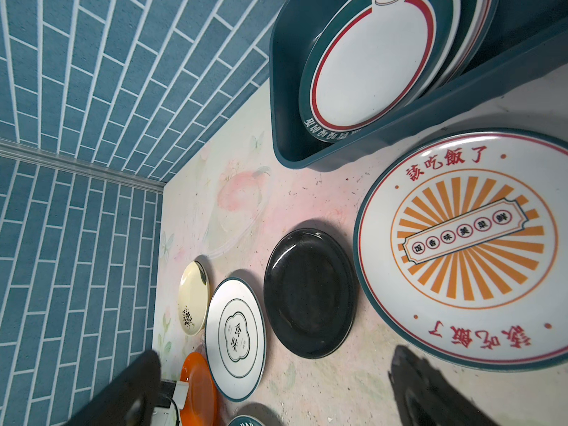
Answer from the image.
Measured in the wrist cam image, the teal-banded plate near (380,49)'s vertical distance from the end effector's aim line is 12.9cm up.
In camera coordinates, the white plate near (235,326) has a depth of 43.2cm.
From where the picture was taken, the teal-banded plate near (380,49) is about 26.9cm away.
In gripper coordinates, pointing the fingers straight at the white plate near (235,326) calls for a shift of 5.9cm left and 26.2cm down.
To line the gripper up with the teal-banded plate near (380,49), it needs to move 12.7cm right.
